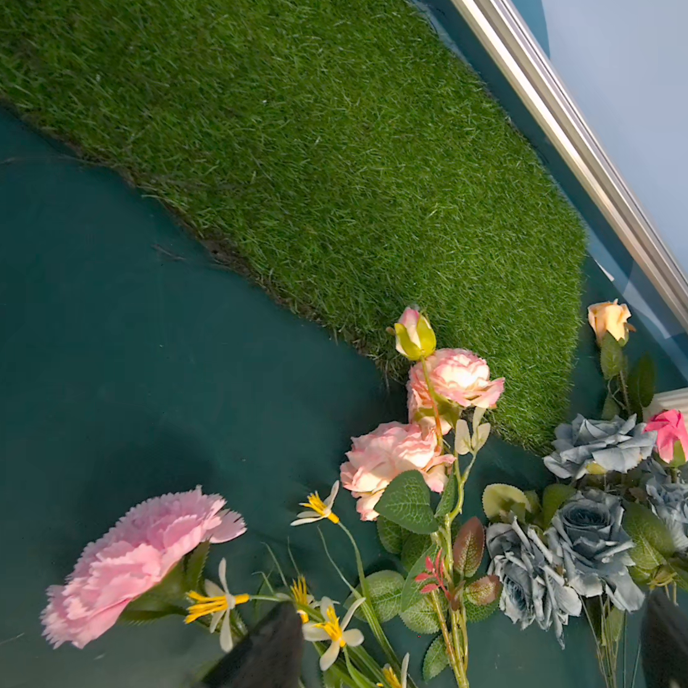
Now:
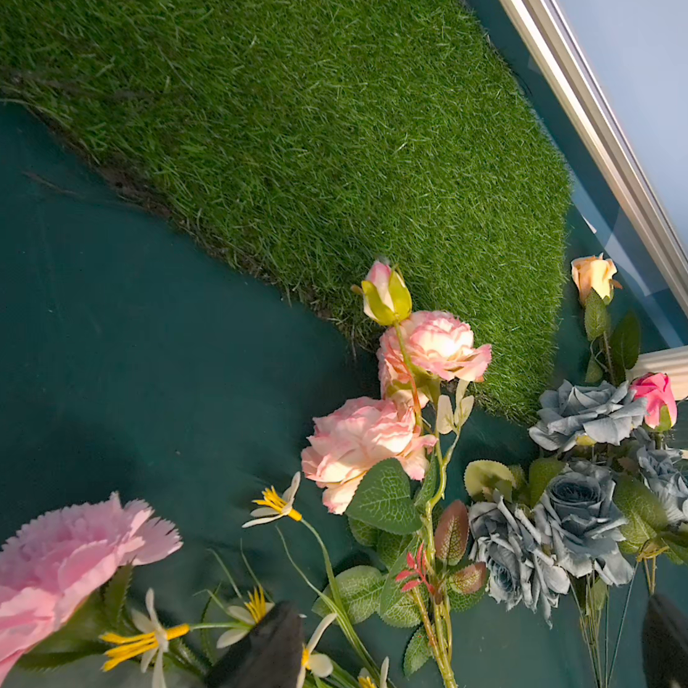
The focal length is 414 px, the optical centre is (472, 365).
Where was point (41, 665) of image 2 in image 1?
[137, 618]
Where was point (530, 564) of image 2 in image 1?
[542, 581]
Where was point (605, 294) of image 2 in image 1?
[619, 336]
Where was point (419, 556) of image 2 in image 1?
[437, 561]
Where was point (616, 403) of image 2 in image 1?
[624, 434]
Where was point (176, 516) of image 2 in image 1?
[241, 509]
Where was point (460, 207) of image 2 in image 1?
[482, 261]
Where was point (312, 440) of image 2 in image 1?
[349, 455]
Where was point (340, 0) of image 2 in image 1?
[385, 102]
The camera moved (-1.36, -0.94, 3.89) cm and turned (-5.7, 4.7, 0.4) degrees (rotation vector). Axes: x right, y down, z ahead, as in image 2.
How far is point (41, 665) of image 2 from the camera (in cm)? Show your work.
Match in image 1: (137, 618)
Lens distortion: small, but non-square pixels can throw off triangulation
Depth by eye ≈ 15.2 cm
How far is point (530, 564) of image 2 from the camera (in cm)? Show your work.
Match in image 1: (542, 581)
Lens distortion: small, but non-square pixels can throw off triangulation
Depth by eye ≈ 29.2 cm
